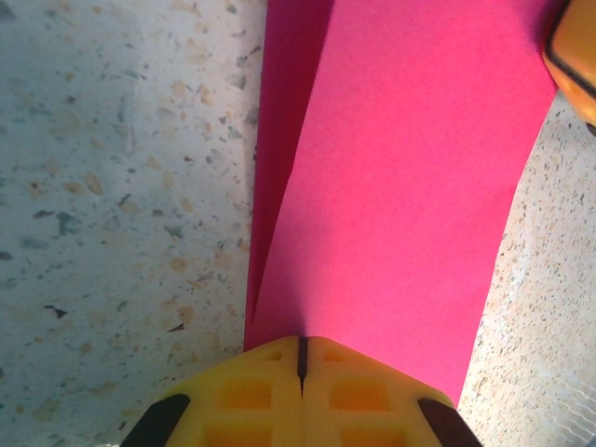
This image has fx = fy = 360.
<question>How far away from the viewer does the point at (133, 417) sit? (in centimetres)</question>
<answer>around 7.3 cm</answer>
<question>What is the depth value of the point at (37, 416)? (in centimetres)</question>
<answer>around 6.3 cm</answer>
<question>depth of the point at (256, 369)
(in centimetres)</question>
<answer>around 7.3 cm</answer>
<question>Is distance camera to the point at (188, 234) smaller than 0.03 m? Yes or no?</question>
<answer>no</answer>
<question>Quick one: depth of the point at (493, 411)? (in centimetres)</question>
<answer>around 19.3 cm</answer>
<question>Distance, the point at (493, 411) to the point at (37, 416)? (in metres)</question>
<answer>around 0.211 m</answer>
